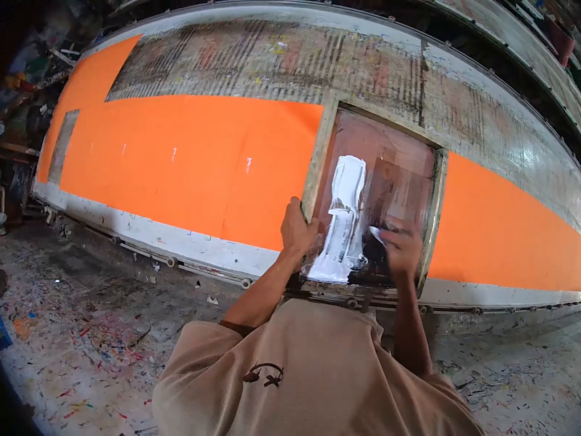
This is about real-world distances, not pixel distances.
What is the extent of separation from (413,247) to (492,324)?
1.856 metres

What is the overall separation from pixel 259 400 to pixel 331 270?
18.29 inches

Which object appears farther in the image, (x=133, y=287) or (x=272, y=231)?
(x=133, y=287)

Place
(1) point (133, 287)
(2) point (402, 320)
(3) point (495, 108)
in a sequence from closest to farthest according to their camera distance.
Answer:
(2) point (402, 320), (3) point (495, 108), (1) point (133, 287)

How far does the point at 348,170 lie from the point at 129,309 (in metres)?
1.271

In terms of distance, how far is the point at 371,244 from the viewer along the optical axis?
63.4cm

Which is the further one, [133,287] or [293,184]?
[133,287]

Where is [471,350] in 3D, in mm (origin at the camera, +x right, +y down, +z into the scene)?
(1228, 925, 952)

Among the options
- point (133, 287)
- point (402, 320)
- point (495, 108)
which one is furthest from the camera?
point (133, 287)

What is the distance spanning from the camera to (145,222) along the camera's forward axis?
27.64 inches

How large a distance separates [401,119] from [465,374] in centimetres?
134.6

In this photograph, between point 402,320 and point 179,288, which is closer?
point 402,320

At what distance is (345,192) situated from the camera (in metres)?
0.606

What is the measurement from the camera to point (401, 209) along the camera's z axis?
631 mm

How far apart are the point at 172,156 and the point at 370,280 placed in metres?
0.779

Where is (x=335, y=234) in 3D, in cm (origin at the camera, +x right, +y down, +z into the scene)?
(12.6, 4.6, 61.1)

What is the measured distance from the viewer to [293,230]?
1.710 ft

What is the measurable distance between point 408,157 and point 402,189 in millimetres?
112

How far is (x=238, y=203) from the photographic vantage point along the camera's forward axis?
0.681m

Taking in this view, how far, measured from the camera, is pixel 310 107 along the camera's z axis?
2.208ft

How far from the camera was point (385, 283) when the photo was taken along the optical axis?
62.7cm

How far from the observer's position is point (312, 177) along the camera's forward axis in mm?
553

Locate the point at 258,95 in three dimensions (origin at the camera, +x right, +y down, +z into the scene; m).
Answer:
(-0.121, -0.422, 0.682)
